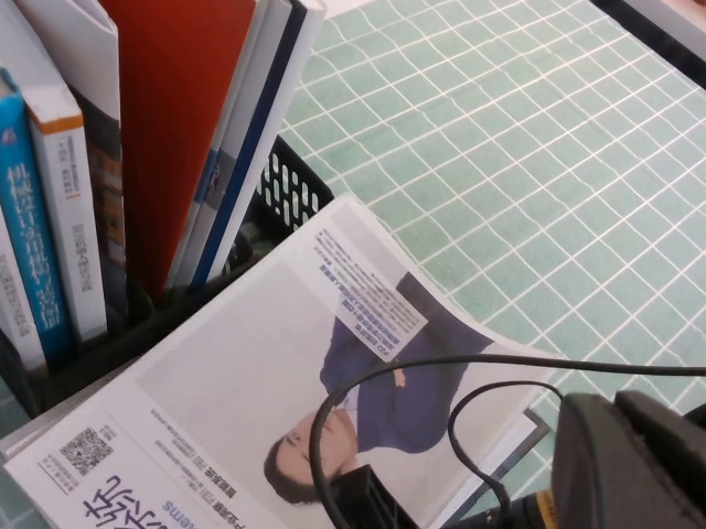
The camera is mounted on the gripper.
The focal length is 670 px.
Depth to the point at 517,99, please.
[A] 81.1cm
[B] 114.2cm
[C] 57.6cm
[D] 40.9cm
A

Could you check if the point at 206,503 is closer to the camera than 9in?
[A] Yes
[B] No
B

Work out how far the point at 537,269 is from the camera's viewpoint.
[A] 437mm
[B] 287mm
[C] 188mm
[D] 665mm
D

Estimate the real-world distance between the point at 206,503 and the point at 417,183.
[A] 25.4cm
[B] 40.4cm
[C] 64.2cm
B

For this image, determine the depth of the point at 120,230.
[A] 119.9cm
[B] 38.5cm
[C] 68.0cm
B

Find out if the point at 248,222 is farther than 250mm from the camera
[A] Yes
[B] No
A

